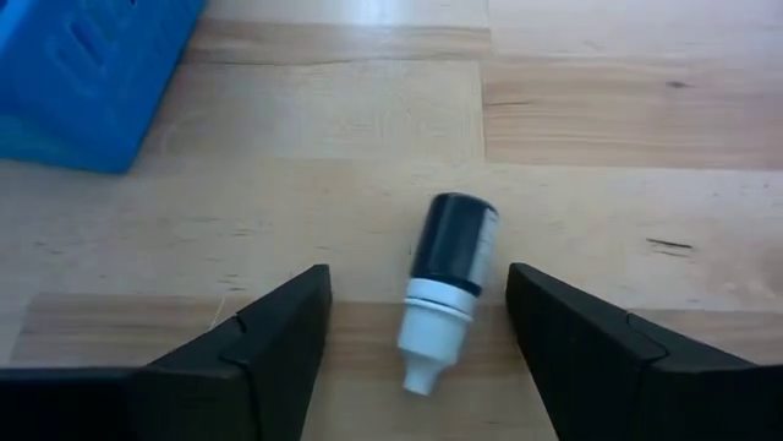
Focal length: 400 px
Do you know how wide the small bottle is, in mm?
It measures about 16 millimetres.
